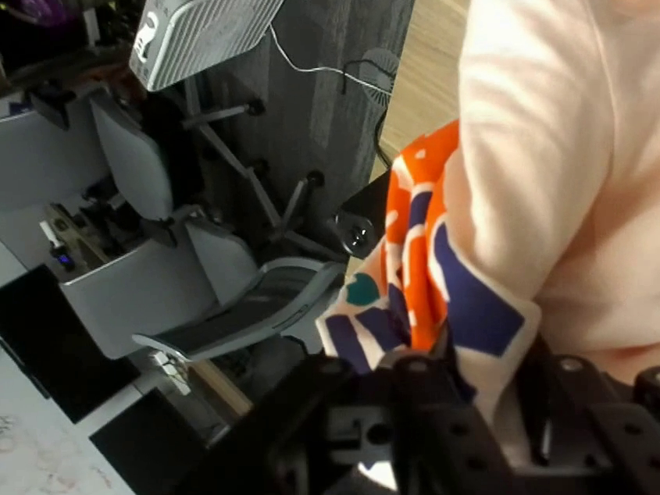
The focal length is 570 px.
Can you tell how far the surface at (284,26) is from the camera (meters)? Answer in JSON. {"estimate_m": 2.19}
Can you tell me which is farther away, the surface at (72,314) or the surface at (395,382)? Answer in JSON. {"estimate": "surface at (72,314)"}
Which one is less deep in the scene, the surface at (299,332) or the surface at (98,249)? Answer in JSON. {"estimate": "surface at (299,332)"}
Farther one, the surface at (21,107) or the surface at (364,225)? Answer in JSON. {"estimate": "surface at (21,107)"}
